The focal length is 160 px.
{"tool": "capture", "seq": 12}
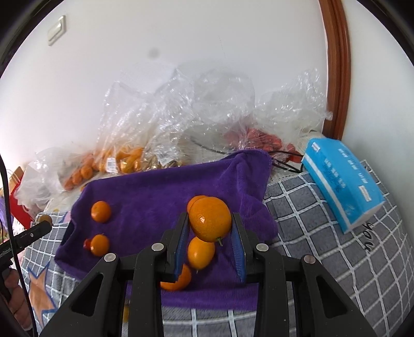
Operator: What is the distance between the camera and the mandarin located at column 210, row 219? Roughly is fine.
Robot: I'd estimate 104 mm.
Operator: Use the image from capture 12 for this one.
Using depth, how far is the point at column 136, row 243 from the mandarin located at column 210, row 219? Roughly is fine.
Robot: Around 165 mm, point to point.
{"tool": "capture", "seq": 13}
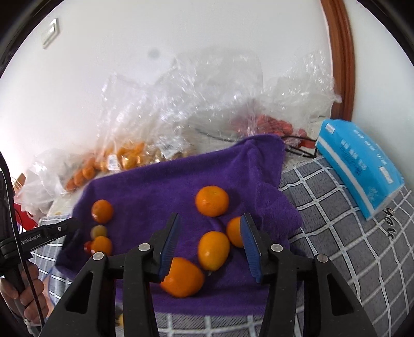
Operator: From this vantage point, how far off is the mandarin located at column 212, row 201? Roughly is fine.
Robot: 183 mm, roughly.
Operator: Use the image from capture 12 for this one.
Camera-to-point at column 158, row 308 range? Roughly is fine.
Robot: That's 42 mm.
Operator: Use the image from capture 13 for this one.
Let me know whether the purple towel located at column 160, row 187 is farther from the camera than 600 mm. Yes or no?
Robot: No.
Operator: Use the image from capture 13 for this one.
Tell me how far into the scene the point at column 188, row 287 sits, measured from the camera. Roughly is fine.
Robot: It's about 113 mm away.
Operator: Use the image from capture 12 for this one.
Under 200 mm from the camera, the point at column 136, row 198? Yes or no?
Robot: No.
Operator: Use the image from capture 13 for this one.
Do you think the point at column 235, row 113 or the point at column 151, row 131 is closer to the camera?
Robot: Should be the point at column 235, row 113.
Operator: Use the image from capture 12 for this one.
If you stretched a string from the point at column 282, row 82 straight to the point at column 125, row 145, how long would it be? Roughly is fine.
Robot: I'd say 423 mm.
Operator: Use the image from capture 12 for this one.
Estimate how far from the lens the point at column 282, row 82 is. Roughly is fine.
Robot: About 331 mm from the camera.
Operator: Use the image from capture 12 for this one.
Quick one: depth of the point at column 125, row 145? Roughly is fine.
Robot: It's roughly 338 mm from the lens.
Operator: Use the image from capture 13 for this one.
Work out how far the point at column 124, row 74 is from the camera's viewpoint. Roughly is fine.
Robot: About 286 mm from the camera.
